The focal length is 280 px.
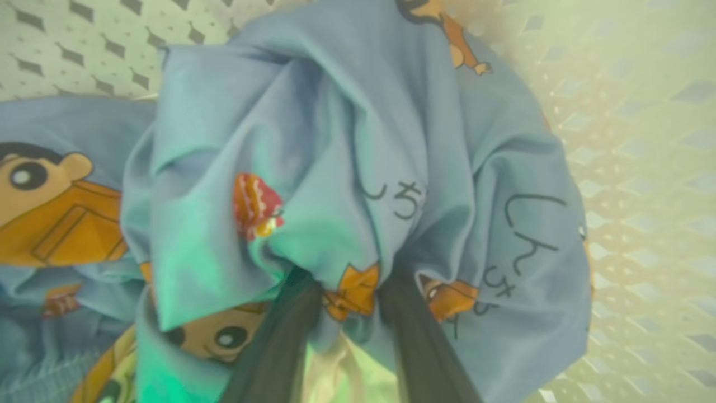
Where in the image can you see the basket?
[644,168]

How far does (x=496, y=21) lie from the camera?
162 millimetres

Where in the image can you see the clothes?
(335,139)
